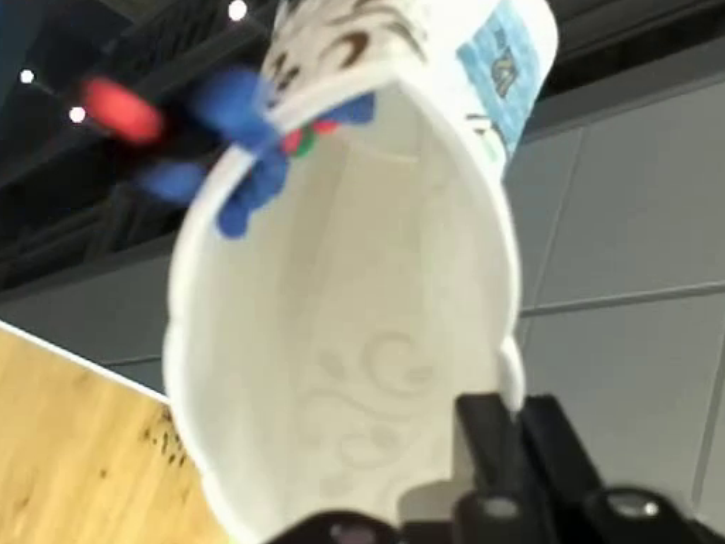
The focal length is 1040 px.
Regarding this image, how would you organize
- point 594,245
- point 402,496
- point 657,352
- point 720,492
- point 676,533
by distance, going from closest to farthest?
point 676,533 < point 402,496 < point 720,492 < point 657,352 < point 594,245

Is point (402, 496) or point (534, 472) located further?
point (402, 496)

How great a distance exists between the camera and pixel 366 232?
7.65 inches

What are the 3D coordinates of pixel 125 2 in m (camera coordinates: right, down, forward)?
(-1.216, -1.378, 5.317)

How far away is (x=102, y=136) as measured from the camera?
5.11 m

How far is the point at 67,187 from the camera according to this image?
17.533 feet

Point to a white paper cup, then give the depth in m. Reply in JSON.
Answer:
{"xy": [348, 325], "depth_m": 0.192}

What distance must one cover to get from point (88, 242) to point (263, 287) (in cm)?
481.4

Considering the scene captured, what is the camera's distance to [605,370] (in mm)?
2063

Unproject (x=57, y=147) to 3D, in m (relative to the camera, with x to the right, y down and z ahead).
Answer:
(-1.556, -0.632, 5.252)

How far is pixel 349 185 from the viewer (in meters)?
0.20

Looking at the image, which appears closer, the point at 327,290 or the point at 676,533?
the point at 676,533

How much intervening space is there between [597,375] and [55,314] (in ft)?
9.65

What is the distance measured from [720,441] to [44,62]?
4592mm

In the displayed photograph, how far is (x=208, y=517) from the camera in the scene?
1765mm

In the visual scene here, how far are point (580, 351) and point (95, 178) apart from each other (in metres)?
3.70

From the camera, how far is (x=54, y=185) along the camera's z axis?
533.7 centimetres

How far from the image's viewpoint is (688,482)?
177.3 centimetres
